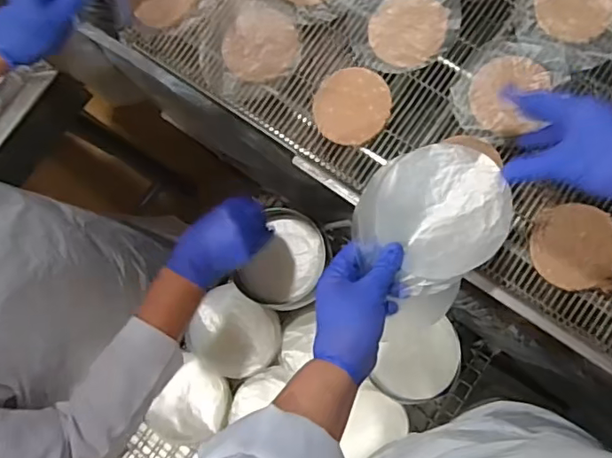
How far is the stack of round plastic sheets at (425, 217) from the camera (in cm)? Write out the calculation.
Opposite edges: (364, 252), (496, 164)
True size ≈ 14.3 cm
Apparent size = √((496 − 364)² + (252 − 164)²) = 159 px
Focal length ≈ 550 px
Depth = focal length × true size / apparent size = 550 × 14.3 / 159 = 49.5 cm
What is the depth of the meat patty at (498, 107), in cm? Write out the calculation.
Opposite edges: (469, 87), (550, 87)
True size ≈ 8.5 cm
Apparent size = 550 − 469 = 81 px
Depth = focal length × true size / apparent size = 550 × 8.5 / 81 = 57.7 cm
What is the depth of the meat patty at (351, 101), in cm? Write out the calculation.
Opposite edges: (311, 106), (392, 106)
True size ≈ 8.7 cm
Apparent size = 392 − 311 = 81 px
Depth = focal length × true size / apparent size = 550 × 8.7 / 81 = 59.1 cm
